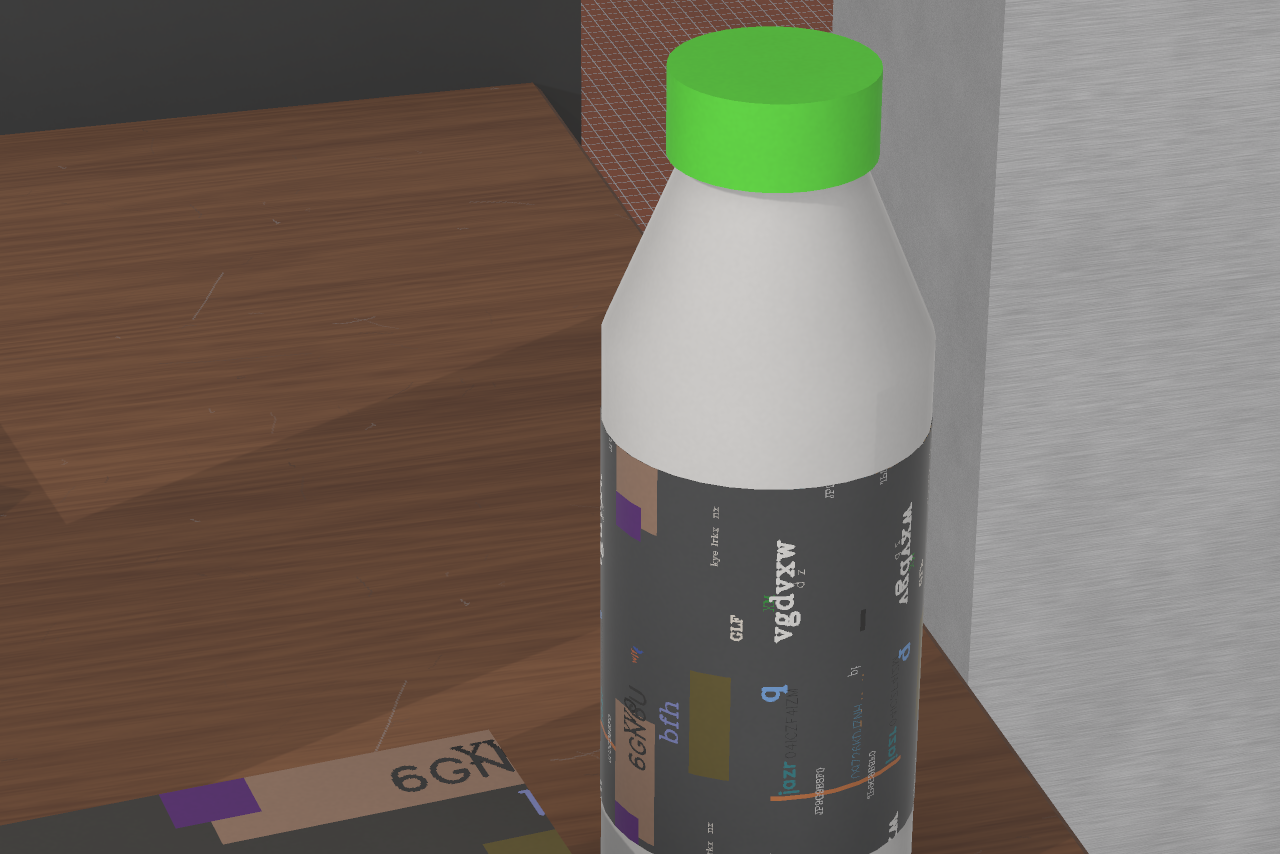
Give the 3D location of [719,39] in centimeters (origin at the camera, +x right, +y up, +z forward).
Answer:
(1.1, 5.5, 50.8)

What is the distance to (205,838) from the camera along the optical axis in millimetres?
508

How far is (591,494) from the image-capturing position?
0.67 m

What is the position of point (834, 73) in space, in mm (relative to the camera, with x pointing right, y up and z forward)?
(27, 49, 496)

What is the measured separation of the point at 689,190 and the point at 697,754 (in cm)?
8.4

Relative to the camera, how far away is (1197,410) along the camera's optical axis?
5.202ft

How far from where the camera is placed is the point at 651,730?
0.53 metres

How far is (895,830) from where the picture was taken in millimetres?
541

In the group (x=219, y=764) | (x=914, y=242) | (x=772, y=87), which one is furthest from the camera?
(x=914, y=242)

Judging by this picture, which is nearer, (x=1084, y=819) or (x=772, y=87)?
(x=772, y=87)

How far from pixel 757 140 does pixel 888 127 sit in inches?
45.23

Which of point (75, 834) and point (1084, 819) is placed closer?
point (75, 834)

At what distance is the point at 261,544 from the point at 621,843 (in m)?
0.14

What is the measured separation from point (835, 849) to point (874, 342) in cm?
8.1

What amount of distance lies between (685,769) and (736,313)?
0.07m

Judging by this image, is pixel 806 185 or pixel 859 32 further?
pixel 859 32

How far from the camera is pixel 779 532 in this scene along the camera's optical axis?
505 millimetres

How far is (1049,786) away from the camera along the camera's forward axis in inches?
65.13

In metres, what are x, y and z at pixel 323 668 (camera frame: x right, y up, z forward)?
(-0.054, -0.041, 0.614)

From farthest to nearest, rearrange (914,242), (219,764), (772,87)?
(914,242), (219,764), (772,87)

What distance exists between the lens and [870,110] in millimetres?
494

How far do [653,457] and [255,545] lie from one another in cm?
16.3

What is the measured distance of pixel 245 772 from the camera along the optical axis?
1.916 feet
